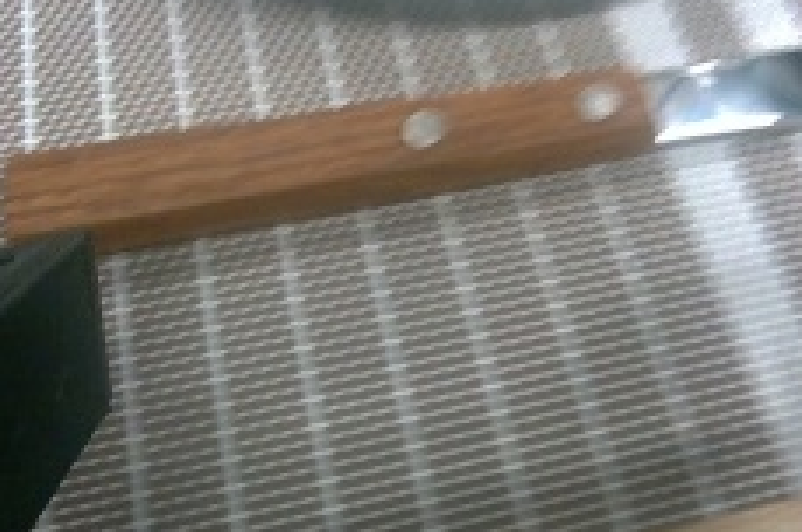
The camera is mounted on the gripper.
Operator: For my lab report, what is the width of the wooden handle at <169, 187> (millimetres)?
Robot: Close to 15 millimetres.
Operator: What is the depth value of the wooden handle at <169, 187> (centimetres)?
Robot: About 11.0 centimetres.
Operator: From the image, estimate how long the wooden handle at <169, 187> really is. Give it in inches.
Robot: My estimate is 3.8 inches.
